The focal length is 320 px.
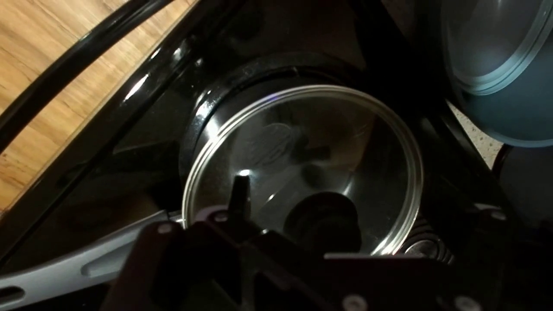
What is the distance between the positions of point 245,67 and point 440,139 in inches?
9.78

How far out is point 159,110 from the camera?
11.36 inches

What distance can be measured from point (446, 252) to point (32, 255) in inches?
19.36

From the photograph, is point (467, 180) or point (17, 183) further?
point (17, 183)

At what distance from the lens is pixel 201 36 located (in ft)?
0.893

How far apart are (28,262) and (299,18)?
35.2 centimetres

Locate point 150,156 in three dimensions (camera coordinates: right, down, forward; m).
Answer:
(-0.122, 0.000, 0.303)

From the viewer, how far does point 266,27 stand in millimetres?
283

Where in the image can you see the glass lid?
[297, 172]

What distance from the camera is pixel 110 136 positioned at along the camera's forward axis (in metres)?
0.285

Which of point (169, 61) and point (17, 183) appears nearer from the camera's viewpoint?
point (169, 61)

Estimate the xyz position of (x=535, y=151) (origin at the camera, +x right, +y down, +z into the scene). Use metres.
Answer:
(0.361, -0.007, 0.445)

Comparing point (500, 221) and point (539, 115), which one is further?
point (539, 115)

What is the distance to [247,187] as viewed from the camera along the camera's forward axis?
0.458 ft

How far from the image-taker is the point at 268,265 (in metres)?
0.084

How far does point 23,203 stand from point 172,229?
0.881 ft

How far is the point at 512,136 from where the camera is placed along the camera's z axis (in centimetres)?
31.4

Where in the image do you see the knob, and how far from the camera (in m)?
[325,220], 0.209 m

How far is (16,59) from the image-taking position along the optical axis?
0.964 metres
